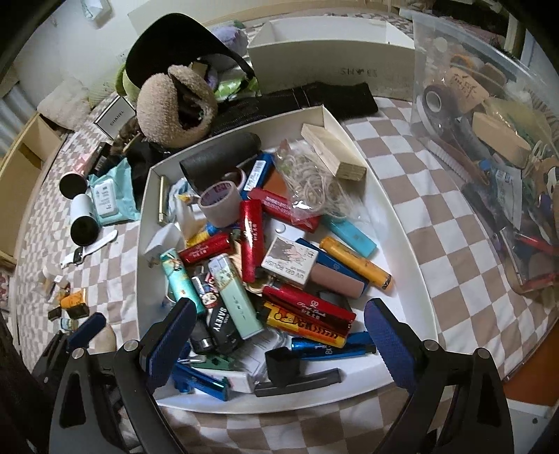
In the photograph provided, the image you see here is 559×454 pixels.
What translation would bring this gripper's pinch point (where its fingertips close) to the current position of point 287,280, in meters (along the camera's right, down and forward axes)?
(0.004, -0.004, 0.045)

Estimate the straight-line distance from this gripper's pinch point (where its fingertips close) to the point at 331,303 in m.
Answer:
0.06

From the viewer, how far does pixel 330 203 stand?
201mm

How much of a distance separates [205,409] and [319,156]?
27.8cm

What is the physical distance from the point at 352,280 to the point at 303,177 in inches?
4.10

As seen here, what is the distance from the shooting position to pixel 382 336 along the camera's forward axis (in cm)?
8.5

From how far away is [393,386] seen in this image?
0.486 feet

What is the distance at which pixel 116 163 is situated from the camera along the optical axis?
306 mm

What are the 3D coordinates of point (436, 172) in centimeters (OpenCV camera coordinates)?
(21.3, -9.4, 23.0)

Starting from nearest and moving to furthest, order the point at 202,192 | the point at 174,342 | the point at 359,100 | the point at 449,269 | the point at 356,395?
the point at 174,342 → the point at 356,395 → the point at 449,269 → the point at 202,192 → the point at 359,100

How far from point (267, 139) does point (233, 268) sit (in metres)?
0.18

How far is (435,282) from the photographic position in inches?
7.05

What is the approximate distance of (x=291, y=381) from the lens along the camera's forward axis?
16.1 centimetres

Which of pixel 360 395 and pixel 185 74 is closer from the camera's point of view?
pixel 360 395

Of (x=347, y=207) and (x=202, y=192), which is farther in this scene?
(x=202, y=192)

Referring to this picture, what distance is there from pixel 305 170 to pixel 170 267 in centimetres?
16.6

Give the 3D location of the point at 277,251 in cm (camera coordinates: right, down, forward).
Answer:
(-0.3, 0.9, 17.9)

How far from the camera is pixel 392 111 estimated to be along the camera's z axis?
0.942ft

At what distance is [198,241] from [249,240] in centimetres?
7.5

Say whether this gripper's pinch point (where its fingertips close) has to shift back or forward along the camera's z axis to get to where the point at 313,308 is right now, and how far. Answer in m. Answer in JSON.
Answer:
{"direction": "forward", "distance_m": 0.039}

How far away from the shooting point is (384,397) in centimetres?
14.5

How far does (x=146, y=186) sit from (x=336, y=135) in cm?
26.5

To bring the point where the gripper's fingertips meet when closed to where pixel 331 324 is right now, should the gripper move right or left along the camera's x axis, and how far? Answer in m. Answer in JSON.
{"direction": "right", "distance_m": 0.039}

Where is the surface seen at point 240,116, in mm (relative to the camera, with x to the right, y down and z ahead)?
(-68, -202, 306)

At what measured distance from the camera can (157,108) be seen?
0.25 m

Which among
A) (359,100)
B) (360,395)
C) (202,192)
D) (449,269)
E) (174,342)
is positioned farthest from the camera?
(359,100)

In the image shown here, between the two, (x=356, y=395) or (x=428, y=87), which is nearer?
(x=356, y=395)
